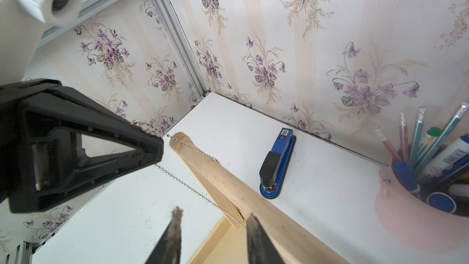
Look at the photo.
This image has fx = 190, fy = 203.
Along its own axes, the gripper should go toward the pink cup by 26.1 cm right and 12.3 cm down.
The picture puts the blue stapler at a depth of 36.4 cm.
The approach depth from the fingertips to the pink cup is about 8.8 cm.
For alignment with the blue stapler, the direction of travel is right.
